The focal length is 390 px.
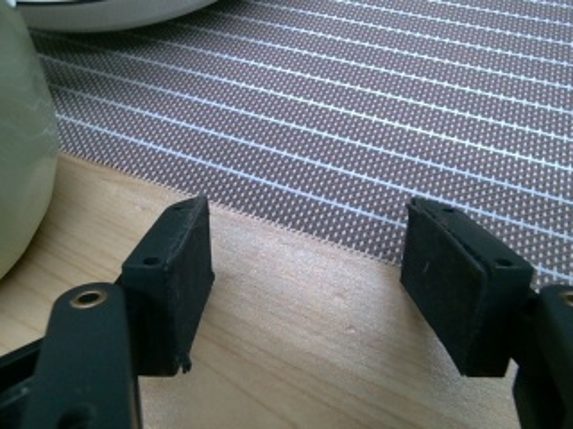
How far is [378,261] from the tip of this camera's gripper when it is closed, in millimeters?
21

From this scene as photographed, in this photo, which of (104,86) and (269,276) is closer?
(269,276)

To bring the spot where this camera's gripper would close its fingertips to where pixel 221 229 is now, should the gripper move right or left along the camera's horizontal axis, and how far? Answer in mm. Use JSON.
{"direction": "left", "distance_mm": 26}

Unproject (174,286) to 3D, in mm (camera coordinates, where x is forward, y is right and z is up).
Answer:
(68, -20, -13)

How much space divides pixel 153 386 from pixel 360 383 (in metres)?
0.05

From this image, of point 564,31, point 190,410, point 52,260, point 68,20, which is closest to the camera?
point 190,410

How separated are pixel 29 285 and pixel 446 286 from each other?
111mm

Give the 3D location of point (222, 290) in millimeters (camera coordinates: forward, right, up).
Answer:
(108, -18, -21)

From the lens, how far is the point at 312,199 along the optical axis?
0.12m

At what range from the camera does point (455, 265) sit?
0.237ft

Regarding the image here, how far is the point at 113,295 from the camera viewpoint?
0.06 m

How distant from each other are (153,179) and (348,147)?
0.216 ft

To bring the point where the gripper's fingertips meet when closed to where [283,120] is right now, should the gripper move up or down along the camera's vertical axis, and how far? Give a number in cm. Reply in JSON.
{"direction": "up", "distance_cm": 4.0}

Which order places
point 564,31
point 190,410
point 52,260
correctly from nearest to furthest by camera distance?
1. point 190,410
2. point 52,260
3. point 564,31

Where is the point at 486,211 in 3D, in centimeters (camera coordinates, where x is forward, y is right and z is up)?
(11.8, 6.0, 0.1)

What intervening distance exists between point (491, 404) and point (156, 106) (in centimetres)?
13.9

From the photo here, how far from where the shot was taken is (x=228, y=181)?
0.13 metres

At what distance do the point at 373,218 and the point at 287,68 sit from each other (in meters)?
0.07

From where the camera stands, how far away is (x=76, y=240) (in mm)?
117

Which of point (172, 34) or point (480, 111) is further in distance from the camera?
point (172, 34)

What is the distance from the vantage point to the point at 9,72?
8.4 centimetres

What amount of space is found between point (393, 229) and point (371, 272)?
15 mm

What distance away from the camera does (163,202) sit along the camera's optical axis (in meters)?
0.12

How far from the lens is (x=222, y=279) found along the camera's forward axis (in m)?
0.11

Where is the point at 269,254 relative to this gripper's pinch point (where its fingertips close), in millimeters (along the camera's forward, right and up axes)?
(1, -11, -5)

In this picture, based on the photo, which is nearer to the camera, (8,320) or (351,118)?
(8,320)

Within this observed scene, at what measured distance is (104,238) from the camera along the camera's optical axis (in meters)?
0.12
